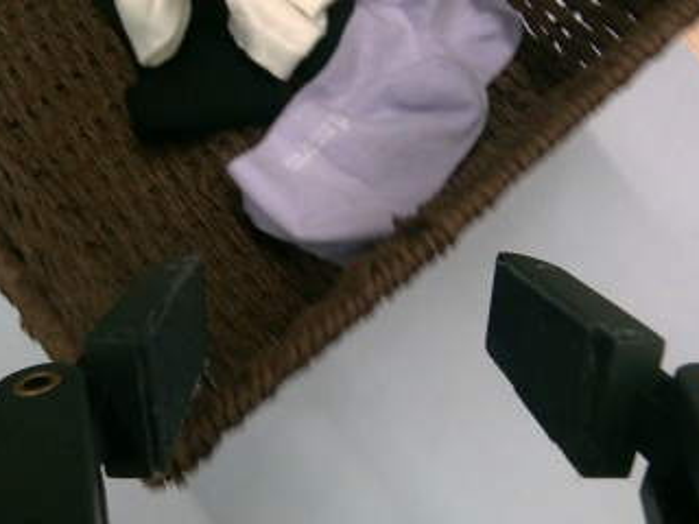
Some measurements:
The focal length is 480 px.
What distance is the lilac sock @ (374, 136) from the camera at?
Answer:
23.1 cm
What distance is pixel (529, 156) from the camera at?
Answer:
15.0 cm
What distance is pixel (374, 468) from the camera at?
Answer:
23.5 cm
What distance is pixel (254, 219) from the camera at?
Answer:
22.0 cm
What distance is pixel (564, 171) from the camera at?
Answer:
26.6 cm
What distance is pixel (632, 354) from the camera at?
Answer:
6.9 cm
